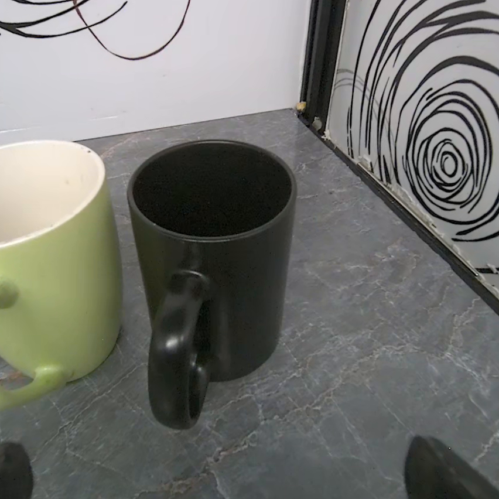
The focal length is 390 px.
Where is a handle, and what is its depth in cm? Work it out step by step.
Position in the image: (179, 364)
Opposite edges: (149, 348), (197, 350)
Span in pixels = sqrt((197 - 149)^2 + (350 - 348)^2) = 48 px
True span: about 1.8 cm
Depth = focal length * true span / span in pixels = 390 * 1.8 / 48 = 14.6 cm
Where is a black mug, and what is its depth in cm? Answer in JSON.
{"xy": [211, 194], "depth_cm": 22.4}
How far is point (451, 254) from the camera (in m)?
0.350
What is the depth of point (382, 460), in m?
0.185
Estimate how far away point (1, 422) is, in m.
0.202
